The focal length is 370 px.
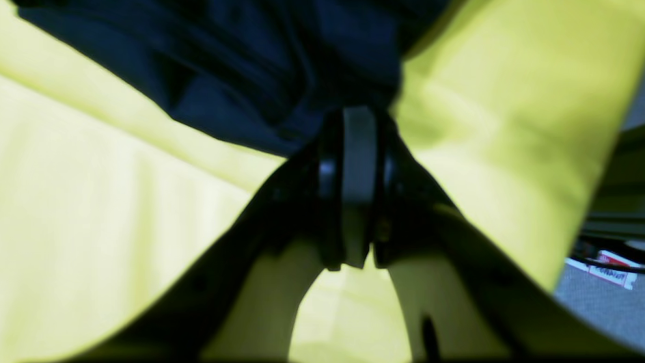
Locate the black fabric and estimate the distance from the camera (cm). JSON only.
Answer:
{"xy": [236, 0], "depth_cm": 20.4}

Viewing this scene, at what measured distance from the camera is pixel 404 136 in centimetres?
18.5

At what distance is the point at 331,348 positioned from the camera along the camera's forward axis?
18.1 cm

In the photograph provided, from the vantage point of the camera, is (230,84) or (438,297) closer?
(438,297)

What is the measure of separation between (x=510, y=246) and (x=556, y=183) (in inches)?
1.51

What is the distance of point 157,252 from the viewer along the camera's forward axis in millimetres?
200

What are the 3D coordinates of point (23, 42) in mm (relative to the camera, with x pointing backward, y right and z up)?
(-227, -174, 82)

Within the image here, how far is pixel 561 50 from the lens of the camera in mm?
177

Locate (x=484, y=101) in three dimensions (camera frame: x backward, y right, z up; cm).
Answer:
(-18.1, 8.2, 4.0)

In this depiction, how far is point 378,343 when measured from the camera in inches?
7.02

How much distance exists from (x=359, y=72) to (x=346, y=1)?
39mm

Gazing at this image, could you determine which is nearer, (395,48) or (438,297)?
(438,297)

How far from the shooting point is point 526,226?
0.172 m

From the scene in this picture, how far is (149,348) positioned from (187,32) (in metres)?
0.188

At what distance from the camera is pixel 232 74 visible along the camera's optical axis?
0.197 meters

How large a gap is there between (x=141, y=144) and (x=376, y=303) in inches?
5.87

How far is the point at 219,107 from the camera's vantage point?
19.6 centimetres

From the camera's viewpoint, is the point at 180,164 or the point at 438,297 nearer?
the point at 438,297
